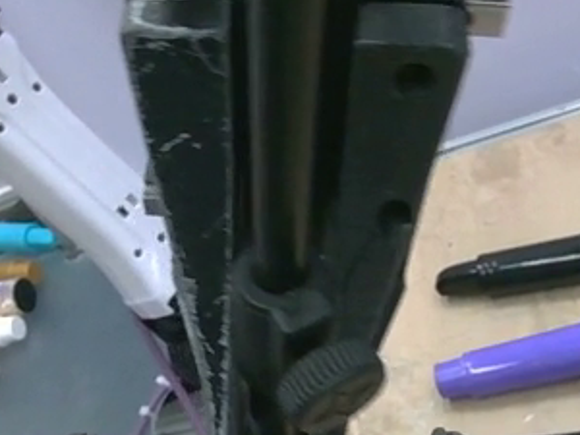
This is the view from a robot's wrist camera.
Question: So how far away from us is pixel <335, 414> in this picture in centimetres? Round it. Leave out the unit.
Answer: 16

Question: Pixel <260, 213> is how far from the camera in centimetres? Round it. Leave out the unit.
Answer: 15

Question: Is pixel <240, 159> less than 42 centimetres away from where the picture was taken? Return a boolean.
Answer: True

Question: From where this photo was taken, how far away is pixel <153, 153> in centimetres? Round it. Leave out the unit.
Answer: 18

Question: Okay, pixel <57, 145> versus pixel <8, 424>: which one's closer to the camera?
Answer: pixel <57, 145>

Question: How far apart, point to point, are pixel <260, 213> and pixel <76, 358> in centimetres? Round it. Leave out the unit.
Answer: 68

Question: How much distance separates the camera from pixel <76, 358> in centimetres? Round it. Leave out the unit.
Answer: 78

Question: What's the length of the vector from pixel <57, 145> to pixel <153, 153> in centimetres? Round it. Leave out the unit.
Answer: 34

